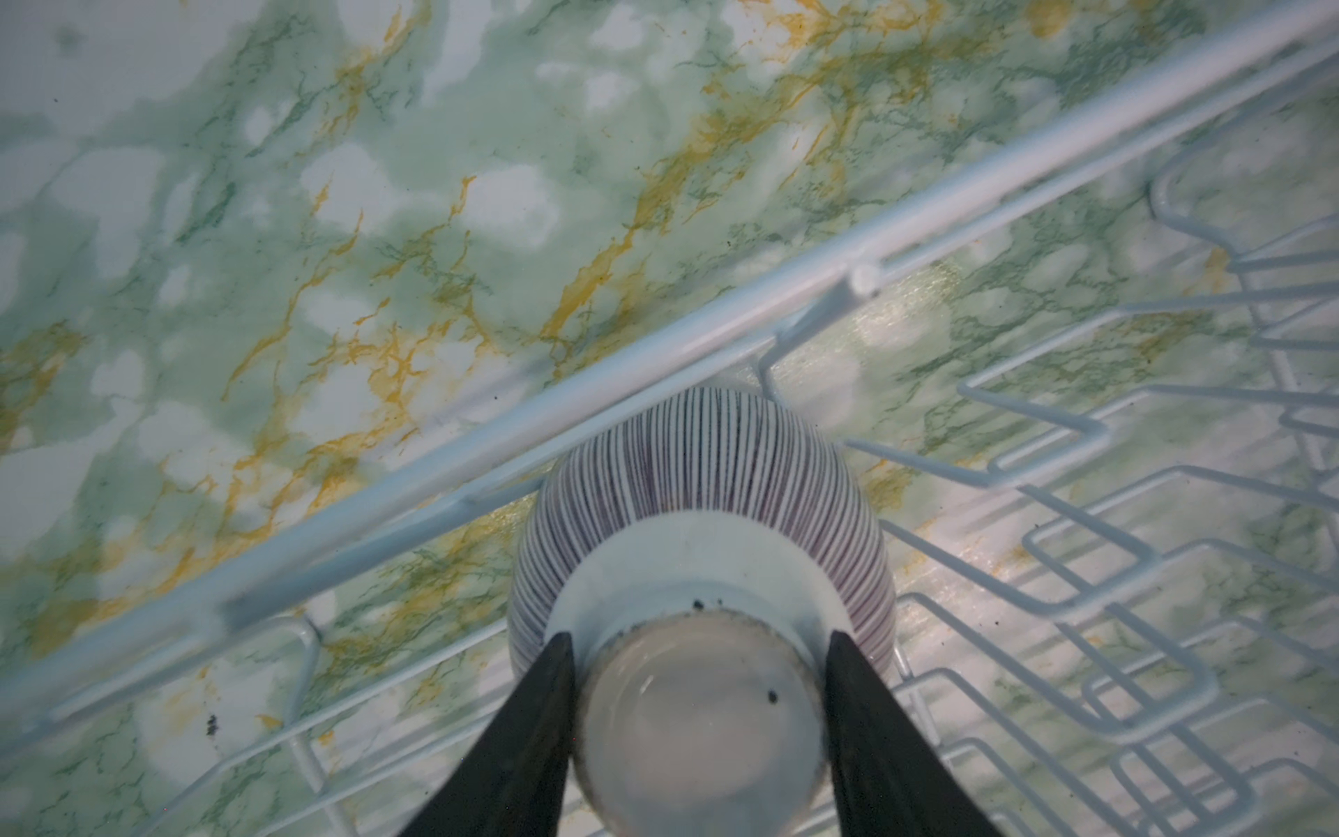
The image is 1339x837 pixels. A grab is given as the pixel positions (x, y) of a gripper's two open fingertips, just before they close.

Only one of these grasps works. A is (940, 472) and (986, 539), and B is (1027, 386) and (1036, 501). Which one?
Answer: B

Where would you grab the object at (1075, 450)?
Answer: [[1030, 402], [1052, 485]]

